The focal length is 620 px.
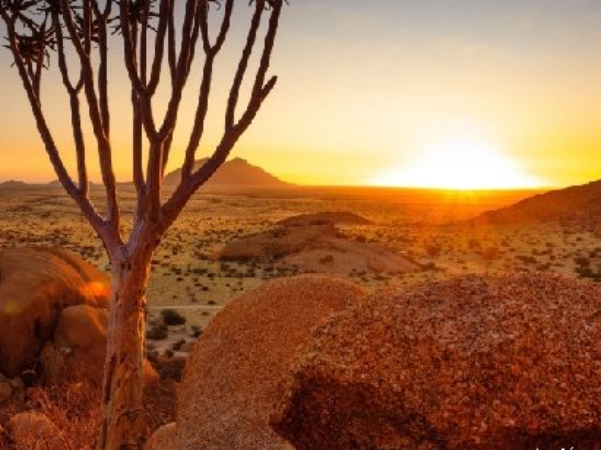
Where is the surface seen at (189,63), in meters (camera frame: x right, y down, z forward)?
(-1.40, -2.04, 7.88)

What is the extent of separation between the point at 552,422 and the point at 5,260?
15775mm

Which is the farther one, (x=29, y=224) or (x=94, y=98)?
(x=29, y=224)

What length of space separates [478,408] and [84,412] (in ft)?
33.3

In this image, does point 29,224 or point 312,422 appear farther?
point 29,224

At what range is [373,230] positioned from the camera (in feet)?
196

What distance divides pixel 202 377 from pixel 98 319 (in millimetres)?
6810

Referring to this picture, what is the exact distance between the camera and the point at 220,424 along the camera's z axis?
27.2ft

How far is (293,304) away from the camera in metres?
9.21

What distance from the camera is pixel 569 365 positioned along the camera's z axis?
323cm

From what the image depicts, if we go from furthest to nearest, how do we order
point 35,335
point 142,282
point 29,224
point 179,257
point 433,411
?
point 29,224 > point 179,257 > point 35,335 > point 142,282 > point 433,411

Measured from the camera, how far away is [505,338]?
3321mm

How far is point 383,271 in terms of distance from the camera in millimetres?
32753

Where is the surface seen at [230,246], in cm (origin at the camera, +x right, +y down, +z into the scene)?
(-446, 135, 3963)

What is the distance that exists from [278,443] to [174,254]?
112 feet

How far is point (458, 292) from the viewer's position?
3776 millimetres

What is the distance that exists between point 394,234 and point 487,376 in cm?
5252

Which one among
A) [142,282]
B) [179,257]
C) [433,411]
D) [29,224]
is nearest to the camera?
[433,411]

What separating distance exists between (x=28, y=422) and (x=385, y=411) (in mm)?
9271

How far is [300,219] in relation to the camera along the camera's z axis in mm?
49311

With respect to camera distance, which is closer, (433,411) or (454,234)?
(433,411)

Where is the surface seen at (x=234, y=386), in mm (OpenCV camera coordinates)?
(-907, 2227, 8610)

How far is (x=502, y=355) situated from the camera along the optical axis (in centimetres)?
324
